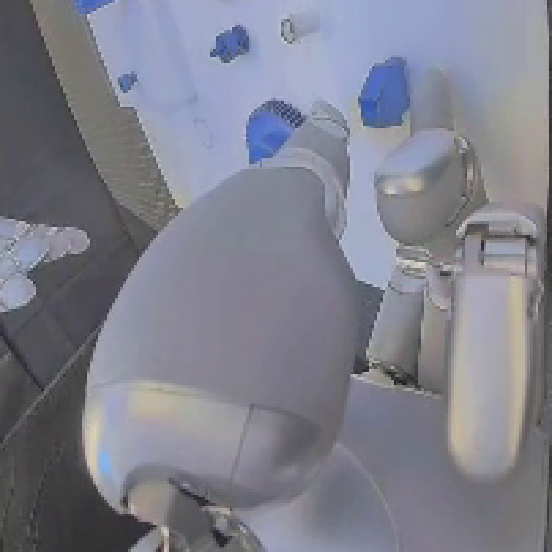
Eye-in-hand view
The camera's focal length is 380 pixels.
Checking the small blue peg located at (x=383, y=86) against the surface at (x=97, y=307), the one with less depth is the small blue peg located at (x=383, y=86).
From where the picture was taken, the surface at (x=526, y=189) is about 12 cm away.
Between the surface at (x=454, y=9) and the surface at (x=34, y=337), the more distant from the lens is the surface at (x=34, y=337).
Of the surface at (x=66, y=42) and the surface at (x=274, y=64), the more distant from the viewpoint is the surface at (x=66, y=42).
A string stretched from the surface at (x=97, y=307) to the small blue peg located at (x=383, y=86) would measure 134 cm.
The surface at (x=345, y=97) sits 16 cm from the camera.
